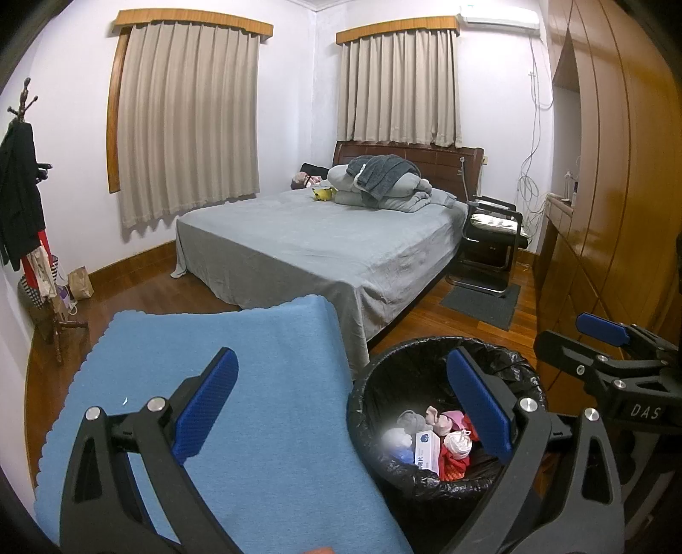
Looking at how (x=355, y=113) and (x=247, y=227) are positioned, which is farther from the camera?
(x=355, y=113)

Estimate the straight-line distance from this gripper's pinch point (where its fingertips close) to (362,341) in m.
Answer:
0.822

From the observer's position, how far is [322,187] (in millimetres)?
2245

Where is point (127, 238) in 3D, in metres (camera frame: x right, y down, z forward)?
(-1.987, -0.382, 1.784)

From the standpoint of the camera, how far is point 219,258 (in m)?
1.438

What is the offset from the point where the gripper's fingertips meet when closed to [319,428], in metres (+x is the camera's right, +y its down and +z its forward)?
(-0.034, 0.181, 0.205)

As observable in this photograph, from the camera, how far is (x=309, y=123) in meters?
3.138

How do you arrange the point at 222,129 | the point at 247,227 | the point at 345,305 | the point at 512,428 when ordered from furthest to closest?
1. the point at 222,129
2. the point at 247,227
3. the point at 345,305
4. the point at 512,428

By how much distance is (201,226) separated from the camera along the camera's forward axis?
1.542 m

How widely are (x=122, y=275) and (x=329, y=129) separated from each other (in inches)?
116.59

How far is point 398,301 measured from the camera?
3.977 ft

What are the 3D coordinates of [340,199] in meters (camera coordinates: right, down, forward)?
(-0.027, -0.653, 2.080)

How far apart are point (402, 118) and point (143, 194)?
8.838ft

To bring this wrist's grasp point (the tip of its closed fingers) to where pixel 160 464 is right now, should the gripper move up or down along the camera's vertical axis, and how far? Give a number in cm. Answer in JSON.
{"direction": "down", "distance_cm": 1.7}

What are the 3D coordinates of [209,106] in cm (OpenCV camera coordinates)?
(-133.1, -171.5, 193.1)

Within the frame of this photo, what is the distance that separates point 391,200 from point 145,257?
2.250 metres

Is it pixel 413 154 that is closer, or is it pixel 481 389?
pixel 481 389

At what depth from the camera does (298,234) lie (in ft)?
4.199

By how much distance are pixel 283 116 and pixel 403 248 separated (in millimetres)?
2670

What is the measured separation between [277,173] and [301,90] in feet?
4.048

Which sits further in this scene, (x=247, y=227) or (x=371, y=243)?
(x=247, y=227)

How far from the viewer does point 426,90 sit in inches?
82.83

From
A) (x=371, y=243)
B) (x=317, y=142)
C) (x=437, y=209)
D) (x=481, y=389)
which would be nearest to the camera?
(x=481, y=389)

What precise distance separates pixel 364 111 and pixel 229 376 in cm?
321.8

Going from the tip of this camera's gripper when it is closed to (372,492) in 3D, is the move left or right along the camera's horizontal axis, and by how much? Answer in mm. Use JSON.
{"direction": "right", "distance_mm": 37}

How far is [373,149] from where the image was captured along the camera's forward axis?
2.749 m

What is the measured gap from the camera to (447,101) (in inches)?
80.25
